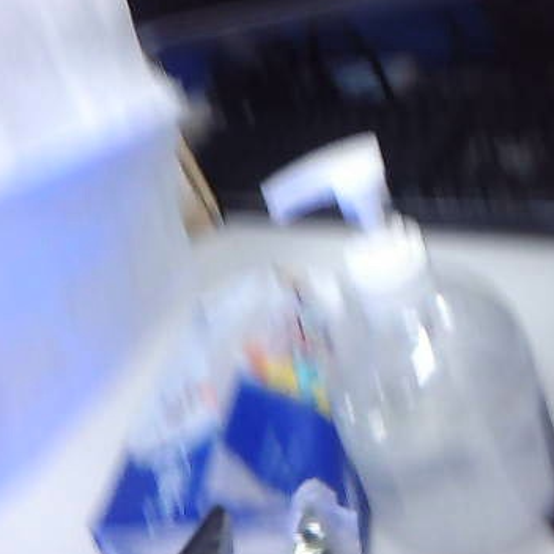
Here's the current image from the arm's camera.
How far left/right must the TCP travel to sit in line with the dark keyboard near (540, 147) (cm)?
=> right by 13.5 cm
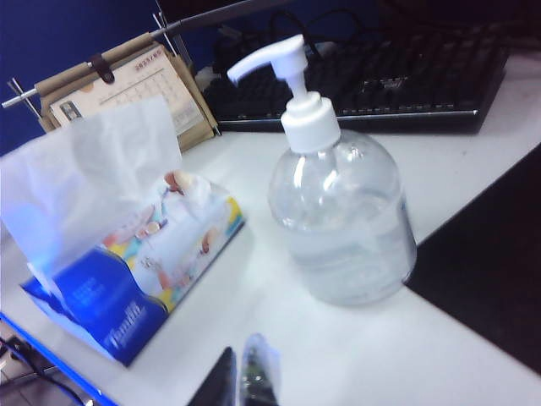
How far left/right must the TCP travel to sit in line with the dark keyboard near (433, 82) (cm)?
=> right by 15.4 cm
